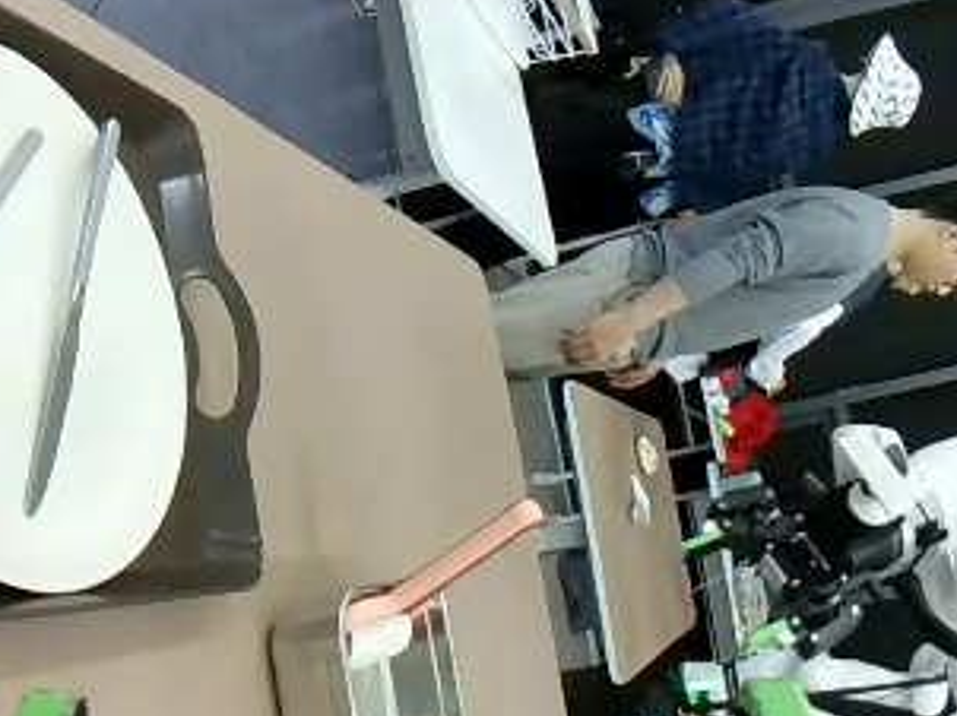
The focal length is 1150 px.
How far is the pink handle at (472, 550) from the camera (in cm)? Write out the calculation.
True span ≈ 10.8 cm
Opposite edges: (396, 603), (538, 506)
Span in the image = √((538 − 396)² + (603 − 506)²) = 172 px
Distance = focal length × true span ÷ span in the image = 1150 × 10.8 ÷ 172 = 72.2 cm
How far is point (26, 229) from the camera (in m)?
0.524
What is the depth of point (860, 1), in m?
4.575
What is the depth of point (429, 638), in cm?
80.7
